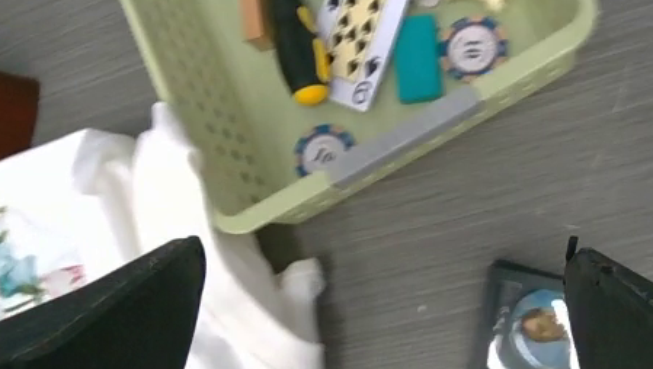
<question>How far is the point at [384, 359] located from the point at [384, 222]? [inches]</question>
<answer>3.1 inches</answer>
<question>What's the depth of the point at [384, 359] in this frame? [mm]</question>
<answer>361 millimeters</answer>
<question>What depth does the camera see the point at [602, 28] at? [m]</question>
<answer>0.340 meters</answer>
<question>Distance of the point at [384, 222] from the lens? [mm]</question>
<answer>373 millimeters</answer>
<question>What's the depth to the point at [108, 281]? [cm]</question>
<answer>12.0 centimeters</answer>
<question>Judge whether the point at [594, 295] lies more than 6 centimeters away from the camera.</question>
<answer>Yes</answer>
